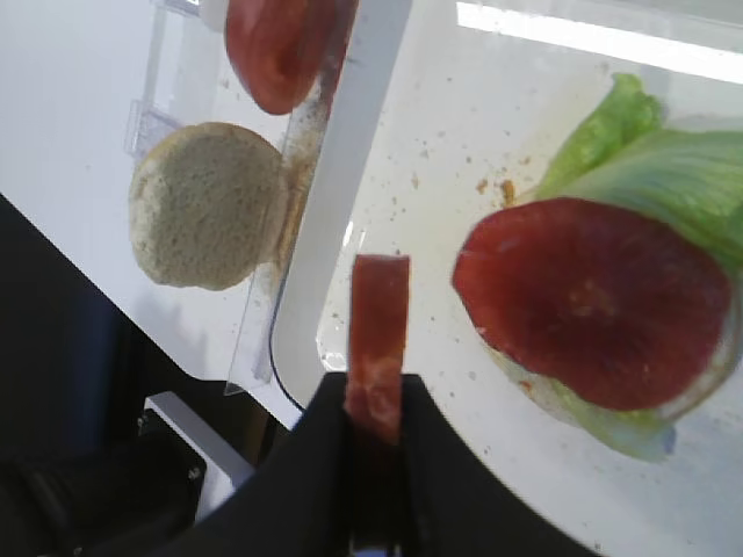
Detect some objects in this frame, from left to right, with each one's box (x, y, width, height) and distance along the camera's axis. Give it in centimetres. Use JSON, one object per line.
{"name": "clear plastic container", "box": [125, 0, 231, 392], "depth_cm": 35.7}
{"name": "bread bun", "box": [129, 123, 158, 167], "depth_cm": 27.0}
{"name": "red tomato slice", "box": [225, 0, 112, 115], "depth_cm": 24.5}
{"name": "white tray", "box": [272, 0, 471, 557], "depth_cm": 23.3}
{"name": "red tomato slice", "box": [345, 255, 65, 189], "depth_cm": 9.5}
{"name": "red tomato slice", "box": [453, 198, 278, 213], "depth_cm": 17.5}
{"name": "green lettuce leaf", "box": [536, 74, 126, 124], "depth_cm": 18.5}
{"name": "green lettuce leaf", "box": [553, 381, 123, 81], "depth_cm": 19.0}

